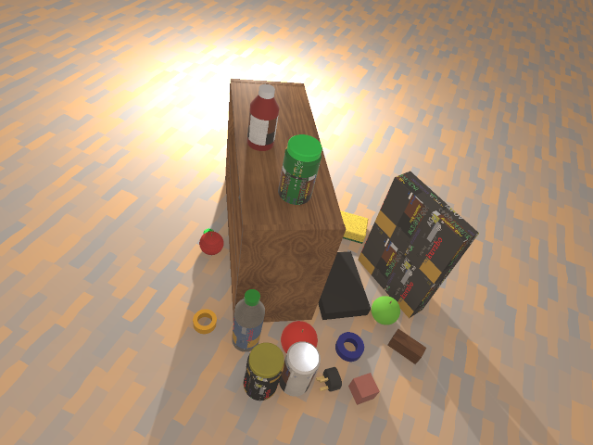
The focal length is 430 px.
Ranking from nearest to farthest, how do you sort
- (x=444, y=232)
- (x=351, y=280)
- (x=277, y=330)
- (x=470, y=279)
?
(x=444, y=232), (x=277, y=330), (x=351, y=280), (x=470, y=279)

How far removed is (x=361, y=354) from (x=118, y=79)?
1.26 meters

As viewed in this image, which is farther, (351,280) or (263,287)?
(351,280)

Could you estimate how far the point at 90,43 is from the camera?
1655 millimetres

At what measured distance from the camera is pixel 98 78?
1511 millimetres

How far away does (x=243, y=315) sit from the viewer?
2.728 feet

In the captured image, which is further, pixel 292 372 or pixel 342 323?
pixel 342 323

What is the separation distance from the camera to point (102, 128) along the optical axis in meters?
1.34

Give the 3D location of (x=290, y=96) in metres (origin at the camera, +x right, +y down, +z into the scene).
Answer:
(-0.014, -0.302, 1.025)

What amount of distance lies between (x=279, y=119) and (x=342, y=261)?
393mm

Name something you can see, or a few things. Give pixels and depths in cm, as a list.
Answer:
- cube (363, 388): 87.3 cm
- bottle (263, 120): 81.7 cm
- box (414, 243): 94.6 cm

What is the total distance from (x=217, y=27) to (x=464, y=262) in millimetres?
1472

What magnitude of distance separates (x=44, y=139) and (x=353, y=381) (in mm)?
1107

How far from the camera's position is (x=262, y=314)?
84.7 centimetres

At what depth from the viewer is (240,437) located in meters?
0.81

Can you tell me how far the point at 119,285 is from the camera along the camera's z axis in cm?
98.7

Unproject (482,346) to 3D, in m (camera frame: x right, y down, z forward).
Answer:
(0.451, 0.300, 1.034)

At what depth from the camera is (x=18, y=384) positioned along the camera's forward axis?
2.670 feet
